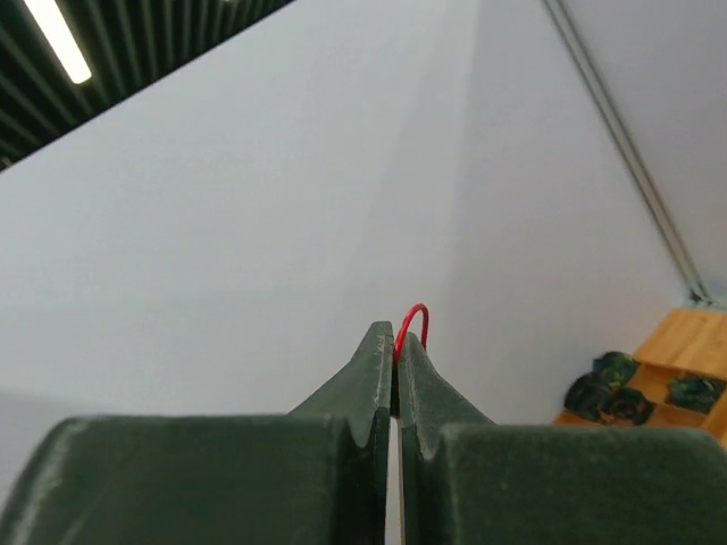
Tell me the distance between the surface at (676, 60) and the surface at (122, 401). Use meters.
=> 1.034 m
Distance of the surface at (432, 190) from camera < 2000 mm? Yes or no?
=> yes
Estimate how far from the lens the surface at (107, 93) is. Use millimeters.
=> 3273 mm
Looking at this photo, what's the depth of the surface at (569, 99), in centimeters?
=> 94.4 cm
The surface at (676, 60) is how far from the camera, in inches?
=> 31.8 in
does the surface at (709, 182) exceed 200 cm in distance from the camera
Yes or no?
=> no
